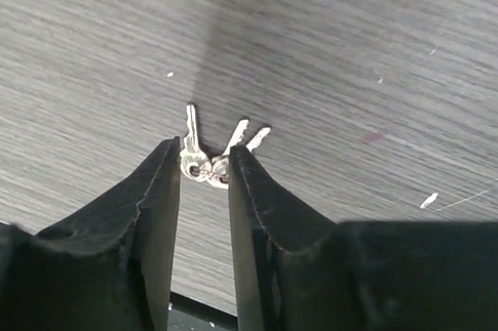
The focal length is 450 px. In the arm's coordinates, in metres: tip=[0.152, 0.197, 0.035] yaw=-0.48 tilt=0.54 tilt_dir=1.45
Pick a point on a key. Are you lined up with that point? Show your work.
Key: at (192, 157)
Going straight down, the gripper lands at: (215, 119)
Offset right in the image ≈ -0.009 m
Offset up in the image ≈ -0.017 m
Image right, in the arm's axes = (cos(yaw), sin(yaw)) = (cos(-0.48), sin(-0.48)) = (0.887, -0.462)
Image up, in the arm's axes = (-sin(yaw), cos(yaw)) = (0.462, 0.887)
Move = offset right × image right + offset up × image up = -0.009 × (0.887, -0.462) + (-0.017) × (0.462, 0.887) = (-0.016, -0.011) m
Goal = tip + move = (0.152, 0.197) + (-0.016, -0.011) = (0.136, 0.186) m
Length of the move = √((-0.016)² + (-0.011)²) = 0.019 m
Lined up (within 0.02 m)? 0.019 < 0.02, so yes
